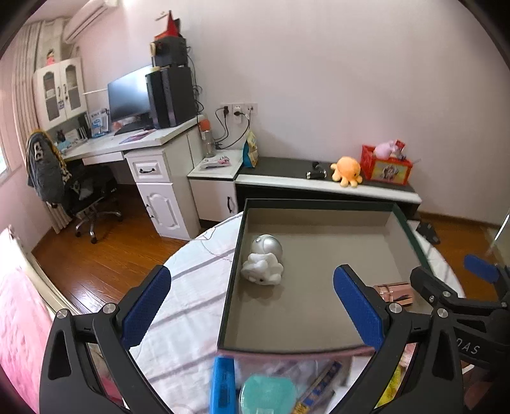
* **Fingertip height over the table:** 13.4 centimeters
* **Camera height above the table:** 24.2 centimeters
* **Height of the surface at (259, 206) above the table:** 4.3 centimeters
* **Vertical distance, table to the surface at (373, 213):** 3.2 centimeters
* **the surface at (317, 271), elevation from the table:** 0.0 centimeters
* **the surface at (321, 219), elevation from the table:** 1.7 centimeters
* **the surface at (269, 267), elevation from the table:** 3.9 centimeters
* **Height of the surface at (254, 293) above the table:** 0.0 centimeters
